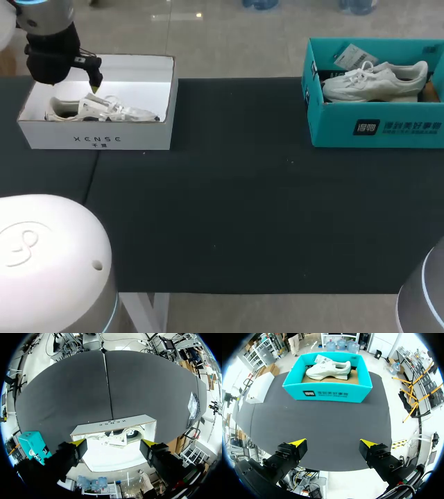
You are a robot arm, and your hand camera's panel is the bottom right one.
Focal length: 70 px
distance from camera to the teal shoebox at (328,393):
0.334 metres
the spot at (341,440) camera distance:
0.358 metres
depth reading for the spot at (329,439):
0.359 metres
depth of the spot at (391,406):
1.210 metres
